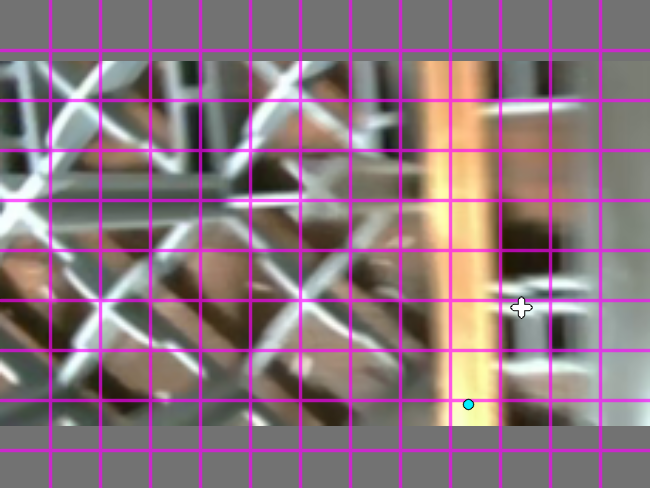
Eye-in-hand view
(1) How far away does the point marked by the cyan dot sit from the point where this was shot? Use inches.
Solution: 7.9 inches
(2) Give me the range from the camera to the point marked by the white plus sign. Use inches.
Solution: 7.8 inches
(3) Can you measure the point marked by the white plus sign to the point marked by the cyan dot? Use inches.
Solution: 1.1 inches
